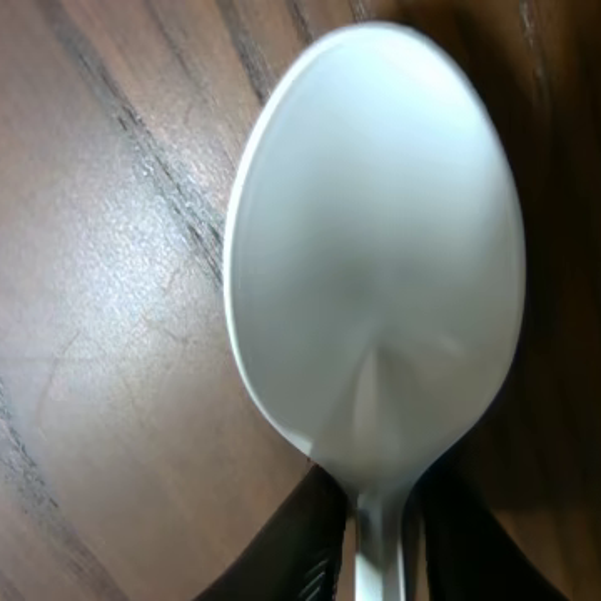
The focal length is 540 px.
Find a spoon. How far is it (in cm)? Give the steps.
Location: (374, 236)
Endpoints: (226, 312), (521, 312)
Apparent size = 521 - 226 = 295 px
Actual size ≈ 4.1 cm
Depth = focal length · actual size / apparent size = 540 · 4.1 / 295 = 7.5 cm
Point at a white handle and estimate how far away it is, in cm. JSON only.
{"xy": [381, 568], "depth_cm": 8.9}
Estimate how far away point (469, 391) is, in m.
0.081
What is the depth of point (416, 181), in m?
0.069
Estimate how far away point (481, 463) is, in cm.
9.3
